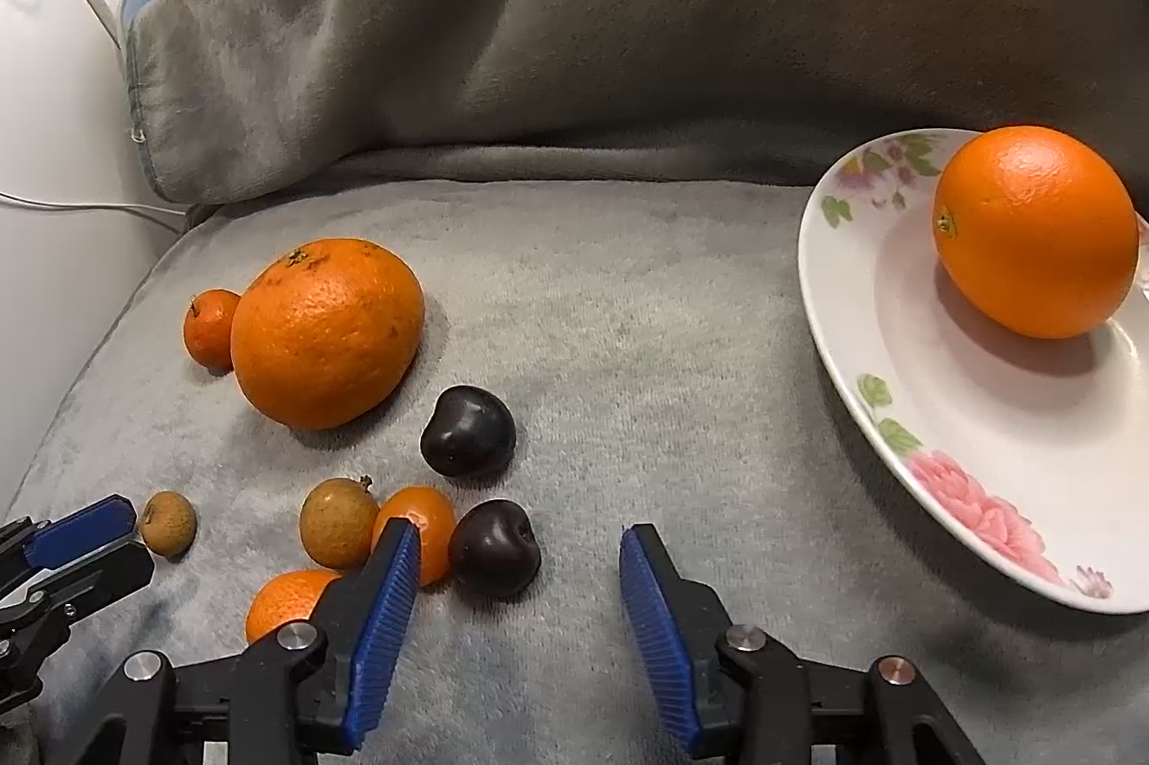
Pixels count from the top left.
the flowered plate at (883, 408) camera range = 10.2 centimeters
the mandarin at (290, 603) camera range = 12.0 centimeters
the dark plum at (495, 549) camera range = 12.7 centimeters
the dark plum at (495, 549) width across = 2.4 centimeters
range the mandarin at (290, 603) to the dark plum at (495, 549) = 5.5 centimeters
